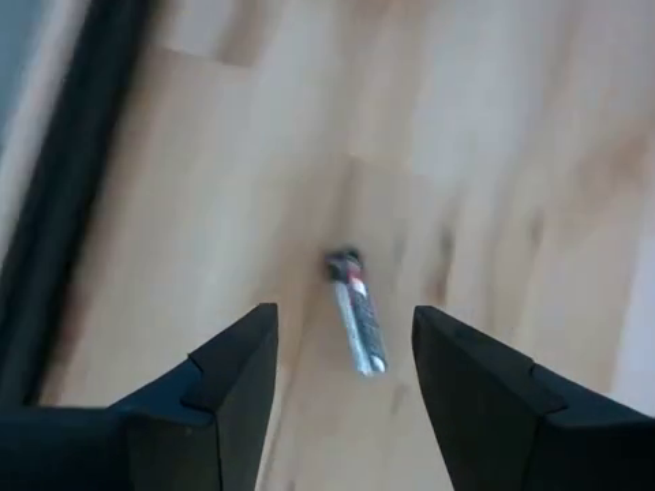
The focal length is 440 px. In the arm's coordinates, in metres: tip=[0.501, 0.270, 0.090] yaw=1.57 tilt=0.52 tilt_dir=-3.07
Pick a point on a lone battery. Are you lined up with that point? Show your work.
Lone battery: at (356, 313)
Going straight down, the gripper lands at: (339, 325)
Gap right in the picture ≈ 0.007 m
Gap up in the picture ≈ 0.005 m
Picture right, in the arm's axes = (cos(yaw), sin(yaw)) = (cos(1.57), sin(1.57)) = (0.001, 1.000)
Picture up, in the arm's axes = (-sin(yaw), cos(yaw)) = (-1.000, 0.001)
Move = gap right * picture right + gap up * picture up = 0.007 * (0.001, 1.000) + 0.005 * (-1.000, 0.001) = (-0.005, 0.007) m
Target = tip + move = (0.501, 0.270) + (-0.005, 0.007) = (0.496, 0.277) m
Length of the move = sqrt((-0.005)^2 + 0.007^2) = 0.009 m
Lined up (within 0.02 m)? 0.009 < 0.02, so yes
